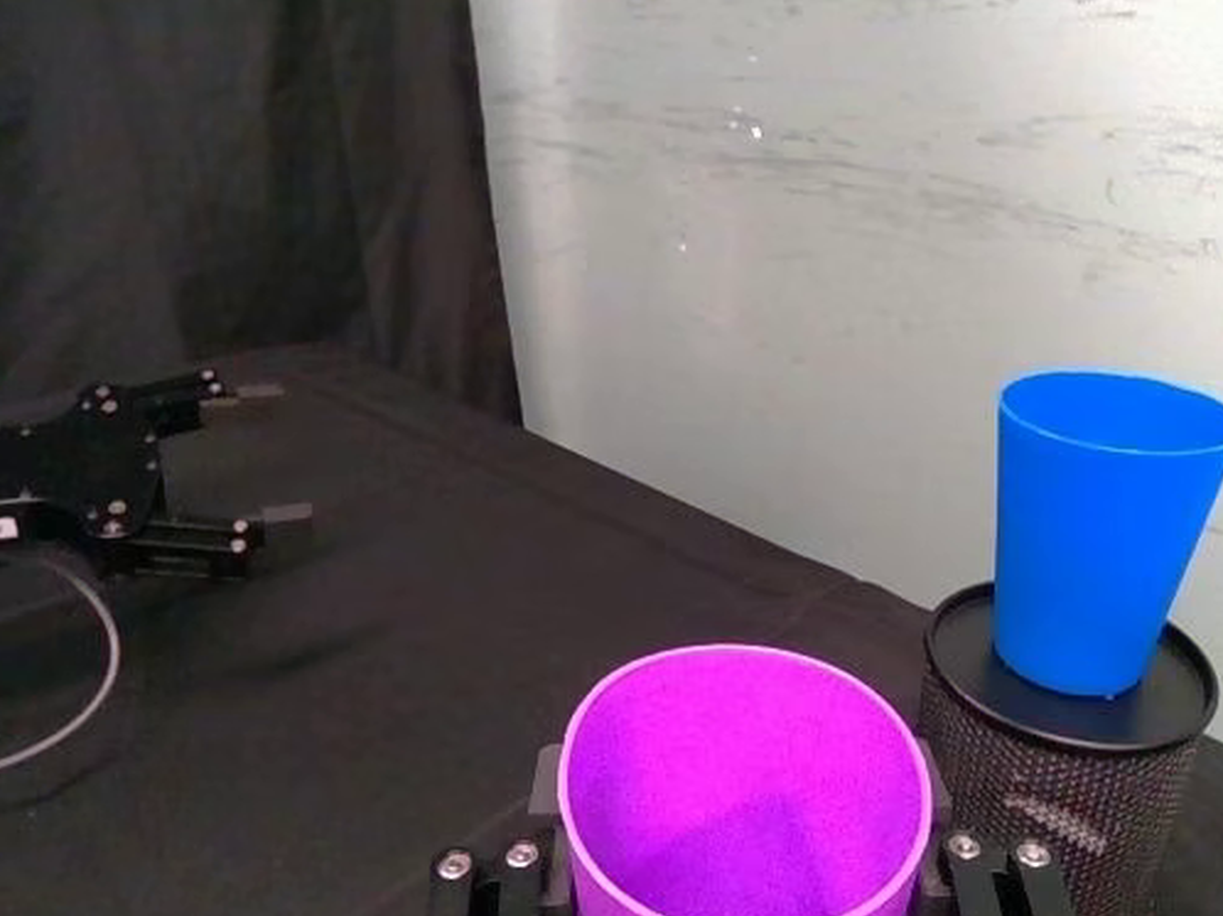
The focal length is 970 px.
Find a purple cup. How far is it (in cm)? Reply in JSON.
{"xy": [745, 791], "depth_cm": 16.4}
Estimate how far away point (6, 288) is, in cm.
75.0
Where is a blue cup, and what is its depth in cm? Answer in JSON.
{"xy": [1116, 460], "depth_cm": 24.0}
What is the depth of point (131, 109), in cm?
76.6
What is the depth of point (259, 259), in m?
0.871
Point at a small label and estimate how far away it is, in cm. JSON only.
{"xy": [3, 526], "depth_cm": 34.6}
